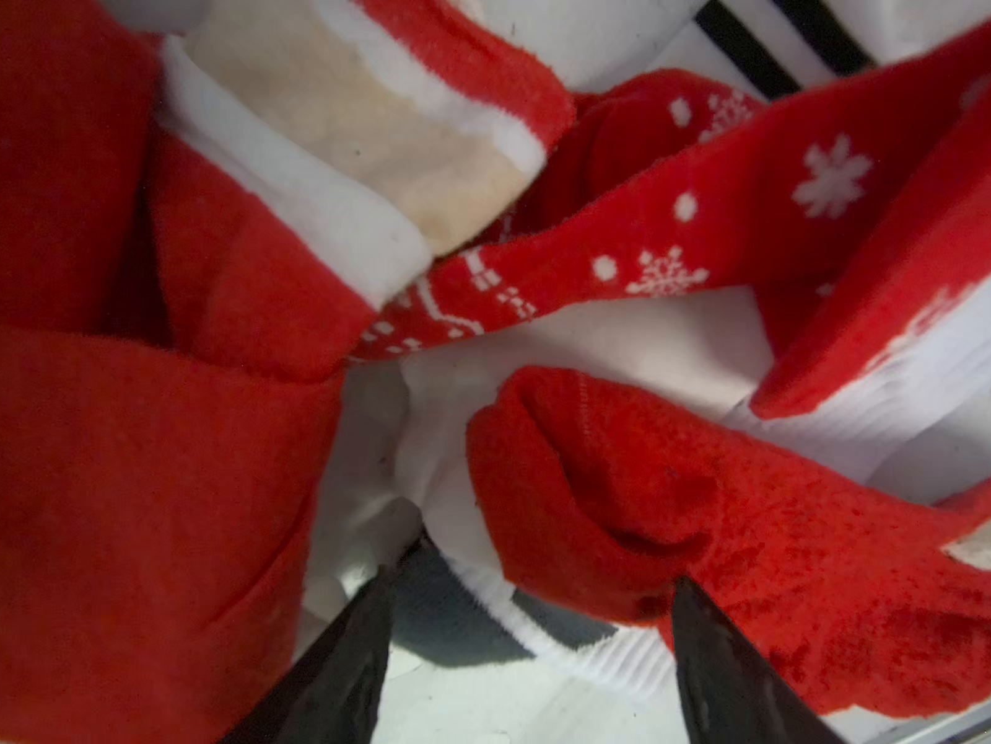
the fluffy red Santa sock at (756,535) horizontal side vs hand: right
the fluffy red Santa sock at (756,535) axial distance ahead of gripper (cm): 1.7
